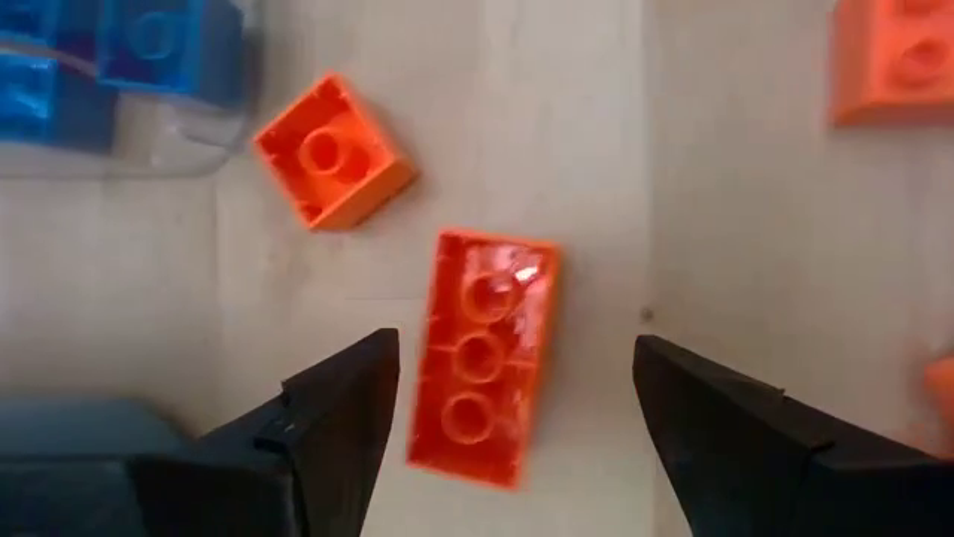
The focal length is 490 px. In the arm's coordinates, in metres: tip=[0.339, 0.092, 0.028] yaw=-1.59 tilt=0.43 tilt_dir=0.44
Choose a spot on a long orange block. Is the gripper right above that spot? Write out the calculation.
Long orange block: pixel (480, 355)
Going straight down, the gripper lands at: (533, 348)
Offset right in the image ≈ -0.014 m
Offset up in the image ≈ -0.002 m
Image right, in the arm's axes = (cos(yaw), sin(yaw)) = (cos(-1.59), sin(-1.59)) = (-0.019, -1.000)
Image up, in the arm's axes = (-sin(yaw), cos(yaw)) = (1.000, -0.019)
Move = offset right × image right + offset up × image up = -0.014 × (-0.019, -1.000) + (-0.002) × (1.000, -0.019) = (-0.002, 0.014) m
Goal = tip + move = (0.339, 0.092) + (-0.002, 0.014) = (0.337, 0.106) m
Distance to move = √((-0.002)² + 0.014²) = 0.014 m
Lined up (within 0.02 m)? 0.014 < 0.02, so yes
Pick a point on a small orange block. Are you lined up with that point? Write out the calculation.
Small orange block: pixel (334, 152)
Going straight down, the gripper lands at: (533, 348)
Offset right in the image ≈ -0.056 m
Offset up in the image ≈ 0.055 m
Image right, in the arm's axes = (cos(yaw), sin(yaw)) = (cos(-1.59), sin(-1.59)) = (-0.019, -1.000)
Image up, in the arm's axes = (-sin(yaw), cos(yaw)) = (1.000, -0.019)
Move = offset right × image right + offset up × image up = -0.056 × (-0.019, -1.000) + 0.055 × (1.000, -0.019) = (0.056, 0.055) m
Goal = tip + move = (0.339, 0.092) + (0.056, 0.055) = (0.395, 0.147) m
Distance to move = √(0.056² + 0.055²) = 0.078 m
Lined up (within 0.02 m)? 0.078 ≥ 0.02, so no
